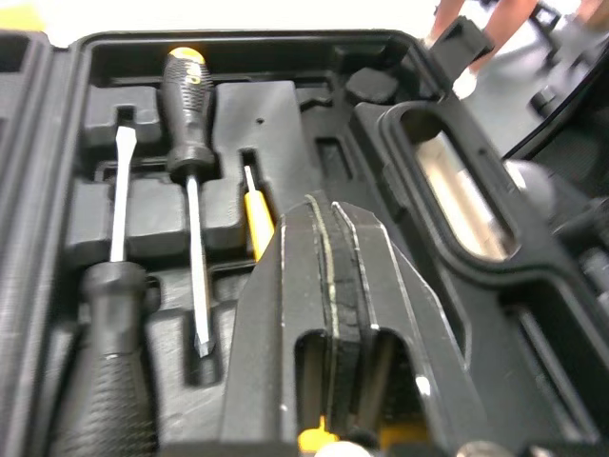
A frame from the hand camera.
Question: Along the viewing direction, how far away is pixel (x=475, y=310)?
Answer: about 13.7 cm

Question: Looking at this photo, what's the depth of pixel (x=272, y=132)?
Answer: about 19.0 cm

Question: Depth estimate for pixel (x=75, y=289), please.
Answer: about 13.5 cm

